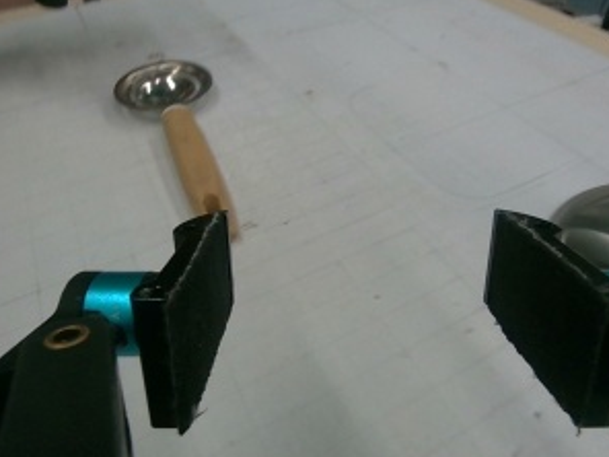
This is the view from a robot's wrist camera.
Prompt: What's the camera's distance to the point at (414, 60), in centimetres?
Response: 37.9 centimetres.

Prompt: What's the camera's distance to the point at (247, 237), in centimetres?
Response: 24.8 centimetres.

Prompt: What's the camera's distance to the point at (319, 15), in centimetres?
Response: 45.3 centimetres.

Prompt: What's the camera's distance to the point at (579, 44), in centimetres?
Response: 38.6 centimetres.

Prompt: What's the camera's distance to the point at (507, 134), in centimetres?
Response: 30.1 centimetres.

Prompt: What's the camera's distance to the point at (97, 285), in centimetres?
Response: 7.7 centimetres.

